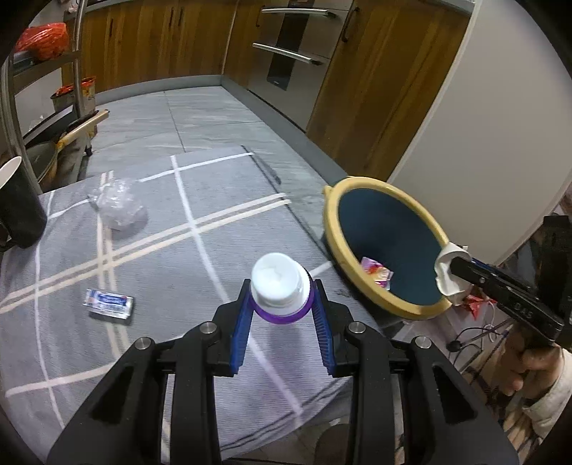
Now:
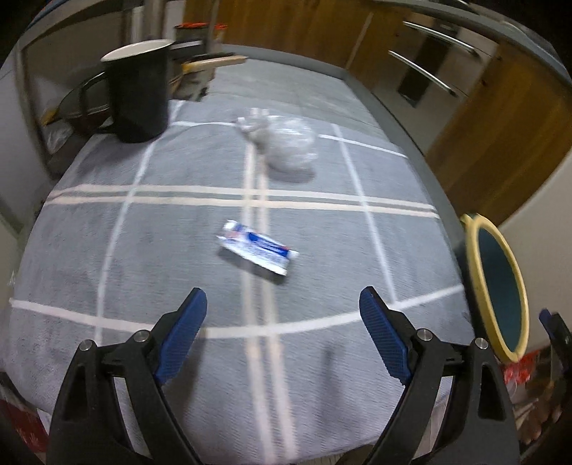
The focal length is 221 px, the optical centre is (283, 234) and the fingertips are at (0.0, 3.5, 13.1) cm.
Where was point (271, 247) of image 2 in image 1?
[114, 300]
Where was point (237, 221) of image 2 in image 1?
[93, 288]
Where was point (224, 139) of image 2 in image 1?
[82, 218]
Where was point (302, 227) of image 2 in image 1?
[140, 273]
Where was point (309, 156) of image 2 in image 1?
[133, 210]
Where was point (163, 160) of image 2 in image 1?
[48, 254]
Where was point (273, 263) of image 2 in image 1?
[118, 312]
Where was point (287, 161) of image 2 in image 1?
[118, 222]
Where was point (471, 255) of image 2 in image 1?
[327, 228]
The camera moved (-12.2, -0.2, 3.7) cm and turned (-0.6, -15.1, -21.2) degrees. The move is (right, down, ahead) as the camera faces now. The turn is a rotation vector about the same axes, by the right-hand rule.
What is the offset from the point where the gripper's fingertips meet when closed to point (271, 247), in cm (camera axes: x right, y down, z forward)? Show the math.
Match in image 1: (114, 300)
Lens distortion: too large to triangulate
Estimated depth ≈ 16.6 cm
Right of the camera = (x − centre x) × depth ÷ focal length = (271 − 283) × 16.6 ÷ 221 = -0.9 cm
Down from the camera = (y − centre y) × depth ÷ focal length = (247 − 234) × 16.6 ÷ 221 = 1.0 cm
From the fingertips = (right, down, depth) − fingertips = (-0.9, 1.0, 16.6) − (0.0, 3.5, 13.1) = (-0.9, -2.5, 3.5) cm
Between the fingers? no
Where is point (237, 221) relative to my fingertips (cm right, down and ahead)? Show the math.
Match in image 1: (93, 288)
Lens distortion: too large to triangulate
Estimated depth ≈ 18.4 cm
Right of the camera = (x − centre x) × depth ÷ focal length = (237 − 283) × 18.4 ÷ 221 = -3.8 cm
Down from the camera = (y − centre y) × depth ÷ focal length = (221 − 234) × 18.4 ÷ 221 = -1.1 cm
From the fingertips = (right, down, depth) − fingertips = (-3.8, -1.1, 18.4) − (0.0, 3.5, 13.1) = (-3.8, -4.6, 5.3) cm
Between the fingers? no
